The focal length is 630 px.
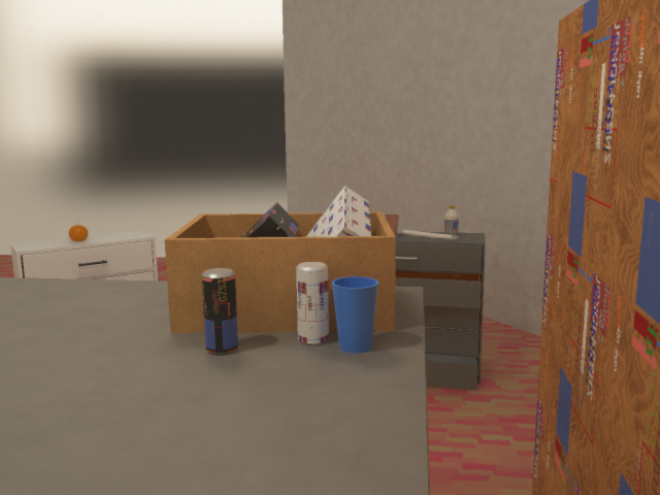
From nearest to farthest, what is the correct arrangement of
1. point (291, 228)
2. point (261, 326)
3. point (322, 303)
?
point (322, 303)
point (261, 326)
point (291, 228)

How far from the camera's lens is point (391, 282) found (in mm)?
1110

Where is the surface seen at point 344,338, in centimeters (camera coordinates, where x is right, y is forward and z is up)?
(2.4, 102.3, -14.8)

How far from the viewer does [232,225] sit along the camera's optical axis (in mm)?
1381

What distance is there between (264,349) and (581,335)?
1.758 ft

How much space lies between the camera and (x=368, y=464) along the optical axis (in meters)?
0.69

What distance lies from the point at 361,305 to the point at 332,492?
392mm

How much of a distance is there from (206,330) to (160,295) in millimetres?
396

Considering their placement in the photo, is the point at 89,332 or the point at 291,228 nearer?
the point at 89,332

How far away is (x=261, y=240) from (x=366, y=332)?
244 millimetres

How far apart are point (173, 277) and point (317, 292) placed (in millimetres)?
263

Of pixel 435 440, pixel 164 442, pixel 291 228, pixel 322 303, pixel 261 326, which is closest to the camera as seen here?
pixel 164 442

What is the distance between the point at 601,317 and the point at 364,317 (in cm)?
36.0

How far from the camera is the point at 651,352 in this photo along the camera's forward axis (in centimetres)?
75.6

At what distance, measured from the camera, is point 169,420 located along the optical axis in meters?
0.80

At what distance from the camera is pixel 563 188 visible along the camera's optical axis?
1.22 m

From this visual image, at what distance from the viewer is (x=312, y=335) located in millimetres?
1053

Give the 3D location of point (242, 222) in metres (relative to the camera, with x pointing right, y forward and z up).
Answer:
(-0.190, 1.379, 0.055)

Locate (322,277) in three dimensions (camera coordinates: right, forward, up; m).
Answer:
(-0.013, 1.039, -0.050)

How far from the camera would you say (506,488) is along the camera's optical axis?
223.3 cm

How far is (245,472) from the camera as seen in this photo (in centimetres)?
68.2

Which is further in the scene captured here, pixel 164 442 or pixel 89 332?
pixel 89 332

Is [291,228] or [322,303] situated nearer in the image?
[322,303]
